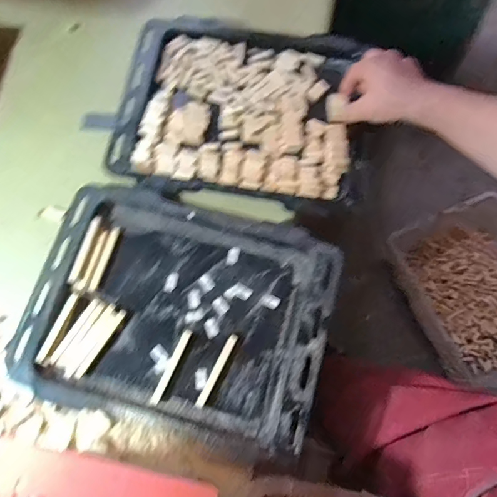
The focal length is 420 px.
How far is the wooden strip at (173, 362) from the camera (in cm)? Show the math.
Endpoints: (188, 330), (152, 404)
True size ≈ 9.9 cm
Size in pixels = √((188 − 152)² + (404 − 330)²) = 82 px
Distance = focal length × true size ÷ size in pixels = 420 × 9.9 ÷ 82 = 50.7 cm
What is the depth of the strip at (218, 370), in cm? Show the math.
Endpoints: (235, 334), (198, 407)
True size ≈ 9.6 cm
Size in pixels = √((235 − 198)² + (407 − 334)²) = 82 px
Distance = focal length × true size ÷ size in pixels = 420 × 9.6 ÷ 82 = 49.2 cm
